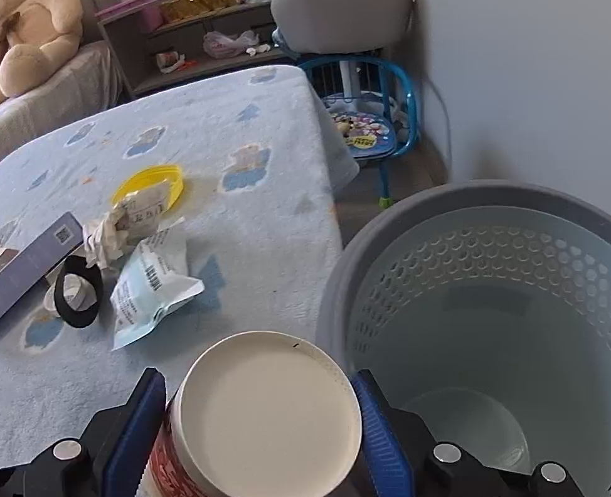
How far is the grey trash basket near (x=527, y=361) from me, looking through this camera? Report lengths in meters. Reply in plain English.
Somewhere near 0.330m.

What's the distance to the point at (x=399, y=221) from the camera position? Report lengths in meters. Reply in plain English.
I'd say 0.250m.

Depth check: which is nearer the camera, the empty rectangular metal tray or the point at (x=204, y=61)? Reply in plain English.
I don't see any empty rectangular metal tray in this image.

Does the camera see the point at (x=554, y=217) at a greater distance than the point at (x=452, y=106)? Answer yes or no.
no

